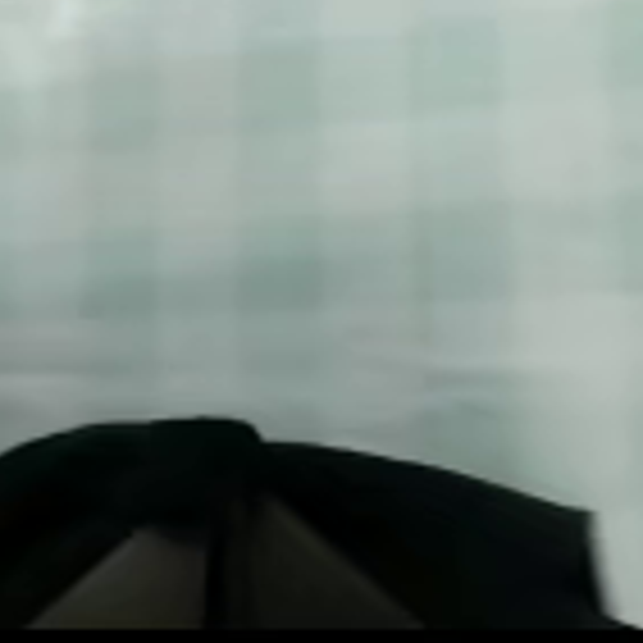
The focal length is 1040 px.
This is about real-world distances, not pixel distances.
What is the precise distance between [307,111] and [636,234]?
0.15m

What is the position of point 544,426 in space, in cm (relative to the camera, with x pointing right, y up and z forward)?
(8.4, -4.0, 41.0)

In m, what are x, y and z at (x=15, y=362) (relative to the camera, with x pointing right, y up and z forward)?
(-0.147, -0.020, 0.492)

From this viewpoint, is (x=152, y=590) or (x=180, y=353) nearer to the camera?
(x=152, y=590)

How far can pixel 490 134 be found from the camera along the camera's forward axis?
44.0 cm

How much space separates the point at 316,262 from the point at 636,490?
0.513ft

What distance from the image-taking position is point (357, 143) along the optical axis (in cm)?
45.7

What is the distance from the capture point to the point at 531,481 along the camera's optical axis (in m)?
0.41

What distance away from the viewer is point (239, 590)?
174 millimetres

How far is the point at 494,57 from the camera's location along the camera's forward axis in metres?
0.45

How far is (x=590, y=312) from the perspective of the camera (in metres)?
0.41

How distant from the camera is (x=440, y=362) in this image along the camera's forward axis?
0.43 metres

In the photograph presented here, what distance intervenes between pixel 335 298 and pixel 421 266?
0.04 m

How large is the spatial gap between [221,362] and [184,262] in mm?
51

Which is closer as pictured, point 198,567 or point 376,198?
point 198,567

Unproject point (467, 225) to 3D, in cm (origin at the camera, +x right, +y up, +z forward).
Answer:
(5.9, 3.9, 43.7)

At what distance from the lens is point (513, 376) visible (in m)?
0.42

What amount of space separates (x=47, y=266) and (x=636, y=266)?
265 millimetres

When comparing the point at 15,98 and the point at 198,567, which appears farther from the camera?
the point at 15,98

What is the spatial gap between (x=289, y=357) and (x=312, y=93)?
0.12 metres

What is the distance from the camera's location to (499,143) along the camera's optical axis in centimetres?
43.8
